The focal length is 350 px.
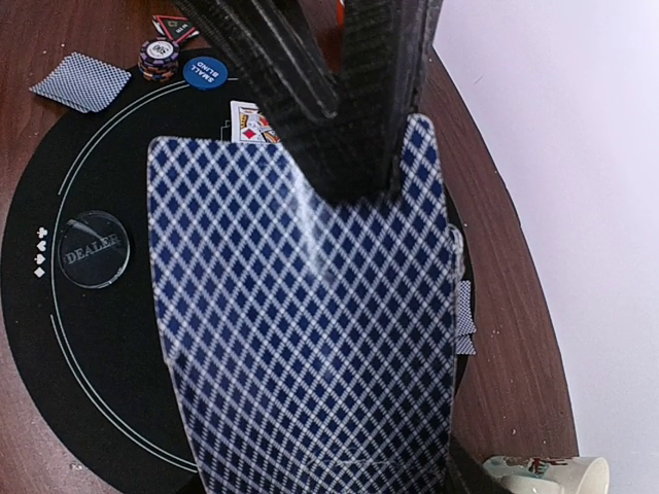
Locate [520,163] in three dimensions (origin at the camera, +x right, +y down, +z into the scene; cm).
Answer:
(28.9, -12.6, 48.0)

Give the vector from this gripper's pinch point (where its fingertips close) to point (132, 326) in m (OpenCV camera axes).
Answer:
(-0.154, 0.007, 0.136)

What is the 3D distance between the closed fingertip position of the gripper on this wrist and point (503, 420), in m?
0.376

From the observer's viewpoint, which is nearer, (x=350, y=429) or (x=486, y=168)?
(x=350, y=429)

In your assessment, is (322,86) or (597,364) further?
(597,364)

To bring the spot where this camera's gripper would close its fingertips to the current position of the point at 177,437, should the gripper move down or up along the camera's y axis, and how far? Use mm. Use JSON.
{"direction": "down", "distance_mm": 91}

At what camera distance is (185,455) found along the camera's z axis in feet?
0.704

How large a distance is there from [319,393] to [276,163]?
0.044m

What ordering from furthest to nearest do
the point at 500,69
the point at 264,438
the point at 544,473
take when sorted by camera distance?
the point at 500,69, the point at 544,473, the point at 264,438

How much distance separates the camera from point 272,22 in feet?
0.202

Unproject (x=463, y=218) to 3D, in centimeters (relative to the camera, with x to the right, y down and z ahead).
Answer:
(16.7, -3.3, 42.8)

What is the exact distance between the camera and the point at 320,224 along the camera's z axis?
62 millimetres

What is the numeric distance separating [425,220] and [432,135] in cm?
1.6

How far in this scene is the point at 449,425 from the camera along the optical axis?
6.6 cm

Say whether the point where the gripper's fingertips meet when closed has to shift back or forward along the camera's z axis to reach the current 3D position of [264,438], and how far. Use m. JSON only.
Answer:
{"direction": "back", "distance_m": 0.034}

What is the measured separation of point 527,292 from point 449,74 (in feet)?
1.278

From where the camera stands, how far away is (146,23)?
0.312 metres

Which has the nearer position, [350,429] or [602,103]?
[350,429]

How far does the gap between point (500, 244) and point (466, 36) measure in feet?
1.202

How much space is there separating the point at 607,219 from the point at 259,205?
1.655ft

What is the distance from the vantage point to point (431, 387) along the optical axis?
6.6 cm

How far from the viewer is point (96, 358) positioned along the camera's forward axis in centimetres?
20.8

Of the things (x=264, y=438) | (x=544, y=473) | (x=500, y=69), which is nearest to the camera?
(x=264, y=438)

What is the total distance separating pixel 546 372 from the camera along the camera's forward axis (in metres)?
0.424

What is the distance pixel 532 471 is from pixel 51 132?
0.567 metres

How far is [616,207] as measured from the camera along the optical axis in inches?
14.36

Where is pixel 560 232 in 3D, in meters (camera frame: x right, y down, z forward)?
(0.336, -0.018, 0.443)
